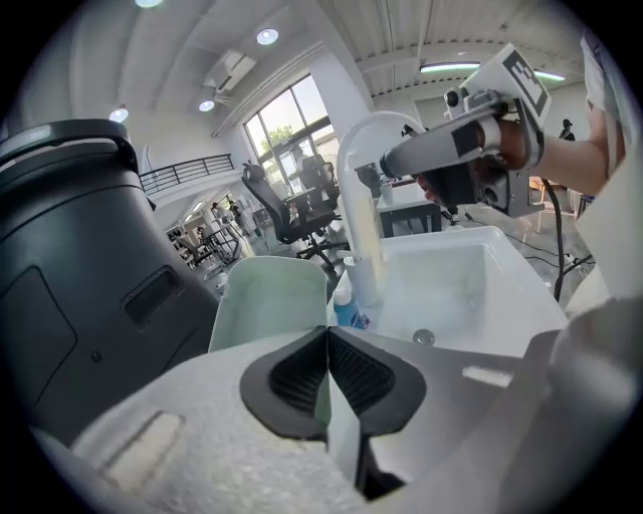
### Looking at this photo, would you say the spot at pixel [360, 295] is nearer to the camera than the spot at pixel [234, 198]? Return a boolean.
True

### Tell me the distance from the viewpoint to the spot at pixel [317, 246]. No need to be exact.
Approximately 155 cm.

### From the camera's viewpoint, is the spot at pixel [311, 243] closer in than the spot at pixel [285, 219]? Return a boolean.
False

